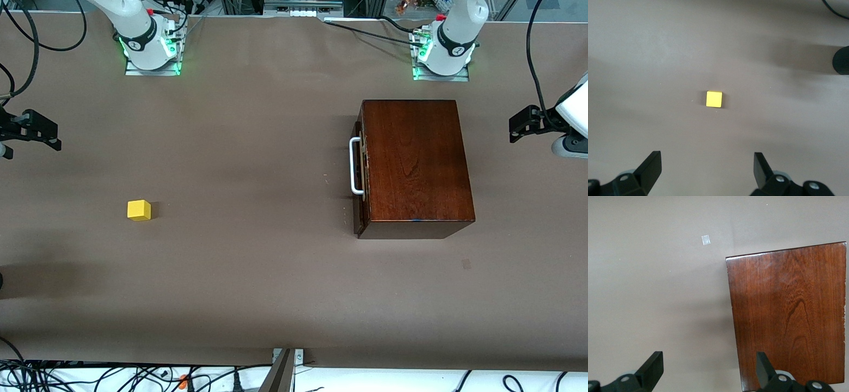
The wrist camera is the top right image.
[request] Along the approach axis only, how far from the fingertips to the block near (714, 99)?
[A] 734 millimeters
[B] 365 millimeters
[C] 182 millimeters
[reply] B
